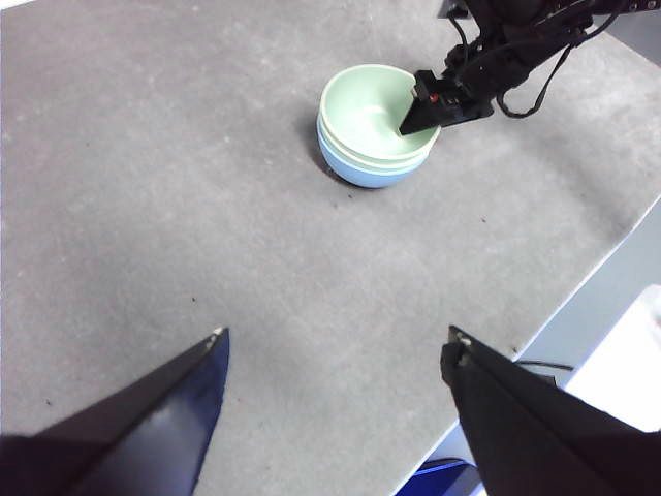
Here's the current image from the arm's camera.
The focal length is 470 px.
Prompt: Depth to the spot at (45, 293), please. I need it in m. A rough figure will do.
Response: approx. 0.45 m

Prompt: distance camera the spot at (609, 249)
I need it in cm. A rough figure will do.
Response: approx. 58 cm

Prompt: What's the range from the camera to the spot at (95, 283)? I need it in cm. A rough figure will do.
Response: approx. 46 cm

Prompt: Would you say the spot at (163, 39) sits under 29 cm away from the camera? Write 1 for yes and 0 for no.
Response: 0

